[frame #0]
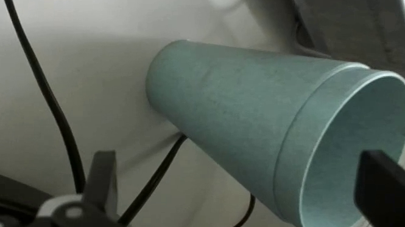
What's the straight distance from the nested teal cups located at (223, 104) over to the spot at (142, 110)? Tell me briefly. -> Straight line: 9.3 centimetres.
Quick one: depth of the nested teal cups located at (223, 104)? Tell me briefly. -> Estimated at 24.1 centimetres.
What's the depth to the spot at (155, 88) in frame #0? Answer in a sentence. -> It's about 29.9 centimetres away.
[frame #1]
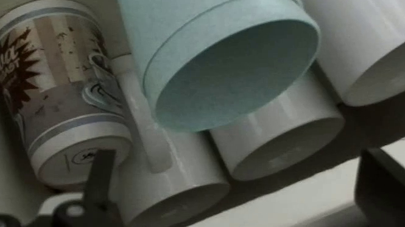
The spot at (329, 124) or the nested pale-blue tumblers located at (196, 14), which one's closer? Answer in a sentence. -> That would be the nested pale-blue tumblers located at (196, 14).
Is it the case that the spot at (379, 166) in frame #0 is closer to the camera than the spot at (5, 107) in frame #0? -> Yes
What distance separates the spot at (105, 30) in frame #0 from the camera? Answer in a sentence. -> The spot at (105, 30) in frame #0 sits about 27.4 centimetres away.
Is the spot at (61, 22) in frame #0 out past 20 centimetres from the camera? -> Yes
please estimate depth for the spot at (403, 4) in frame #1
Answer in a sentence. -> I'd estimate 26.9 centimetres.
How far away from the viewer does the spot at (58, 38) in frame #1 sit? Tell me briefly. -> Looks like 30.1 centimetres.
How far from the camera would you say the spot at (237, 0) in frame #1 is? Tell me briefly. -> Estimated at 19.1 centimetres.
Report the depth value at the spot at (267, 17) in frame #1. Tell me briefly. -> Depth: 18.9 centimetres.
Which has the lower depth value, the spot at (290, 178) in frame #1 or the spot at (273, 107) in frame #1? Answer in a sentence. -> Pretty sure it's the spot at (273, 107) in frame #1.
